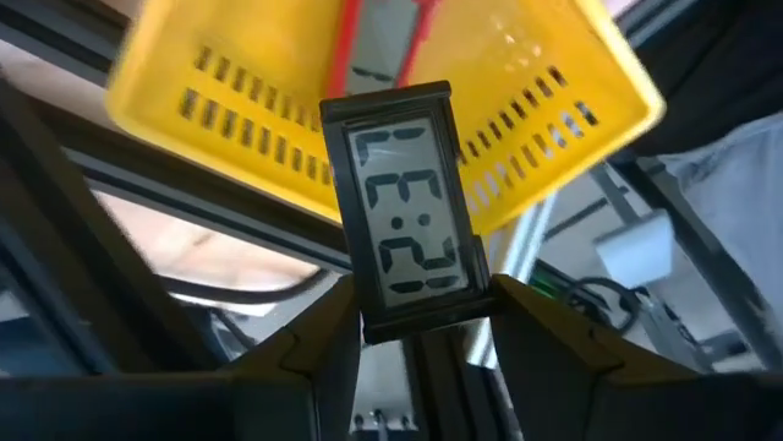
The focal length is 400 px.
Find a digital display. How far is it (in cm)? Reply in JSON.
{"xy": [409, 213], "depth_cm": 9.6}
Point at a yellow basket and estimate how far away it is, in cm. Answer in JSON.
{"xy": [218, 86], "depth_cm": 14.9}
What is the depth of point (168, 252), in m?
0.236
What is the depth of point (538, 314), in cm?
7.8
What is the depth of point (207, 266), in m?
0.250
